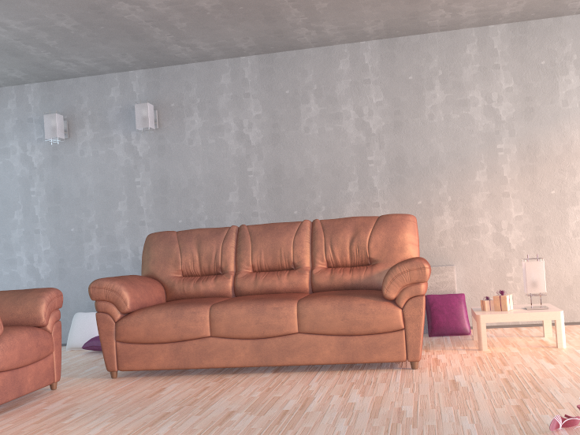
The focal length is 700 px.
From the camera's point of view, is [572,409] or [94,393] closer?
[572,409]

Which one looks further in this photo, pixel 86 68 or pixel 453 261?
pixel 86 68

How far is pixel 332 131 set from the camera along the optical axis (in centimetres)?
601

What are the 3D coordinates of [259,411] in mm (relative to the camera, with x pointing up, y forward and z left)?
(-929, 3320, 145)

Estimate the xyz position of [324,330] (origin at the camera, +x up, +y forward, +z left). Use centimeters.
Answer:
(-68, 421, -21)

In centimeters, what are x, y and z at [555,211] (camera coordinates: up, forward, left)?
(5, 566, -213)

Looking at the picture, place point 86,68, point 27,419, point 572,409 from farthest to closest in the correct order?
1. point 86,68
2. point 27,419
3. point 572,409

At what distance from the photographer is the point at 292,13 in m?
5.12

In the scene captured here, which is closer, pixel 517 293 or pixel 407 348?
pixel 407 348

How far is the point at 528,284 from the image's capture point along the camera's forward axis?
4.77 meters

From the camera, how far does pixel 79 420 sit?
3376mm

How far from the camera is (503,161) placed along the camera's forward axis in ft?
18.9

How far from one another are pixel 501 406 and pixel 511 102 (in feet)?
10.7

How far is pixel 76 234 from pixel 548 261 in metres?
4.12

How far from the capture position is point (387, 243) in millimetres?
4872

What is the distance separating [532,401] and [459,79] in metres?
3.31

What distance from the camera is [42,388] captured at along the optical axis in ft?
14.1

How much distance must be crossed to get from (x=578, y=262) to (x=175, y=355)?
3.30 meters

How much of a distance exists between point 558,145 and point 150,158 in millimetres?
3476

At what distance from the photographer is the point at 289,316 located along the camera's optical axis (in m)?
4.25

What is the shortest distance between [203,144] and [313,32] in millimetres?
1394

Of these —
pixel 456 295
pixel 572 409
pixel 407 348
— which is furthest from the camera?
pixel 456 295

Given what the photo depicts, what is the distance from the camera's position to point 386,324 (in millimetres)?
4140
